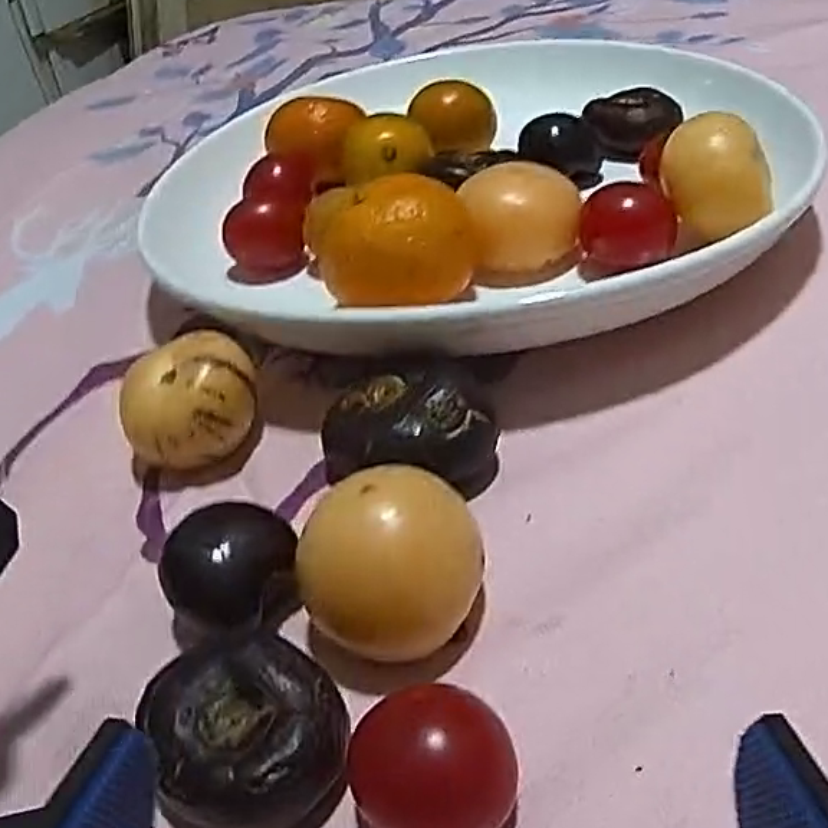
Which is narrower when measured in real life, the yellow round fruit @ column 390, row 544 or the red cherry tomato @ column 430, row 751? The red cherry tomato.
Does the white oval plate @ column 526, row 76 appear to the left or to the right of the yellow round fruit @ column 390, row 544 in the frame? Right.
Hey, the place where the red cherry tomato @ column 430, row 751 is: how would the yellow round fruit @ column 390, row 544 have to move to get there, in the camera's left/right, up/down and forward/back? Right: 0.8 centimetres, down: 3.4 centimetres, back: 2.8 centimetres.
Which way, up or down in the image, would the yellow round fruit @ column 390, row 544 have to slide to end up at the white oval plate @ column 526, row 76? Up.
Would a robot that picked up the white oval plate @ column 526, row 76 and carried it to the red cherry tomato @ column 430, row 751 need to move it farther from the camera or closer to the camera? Closer.
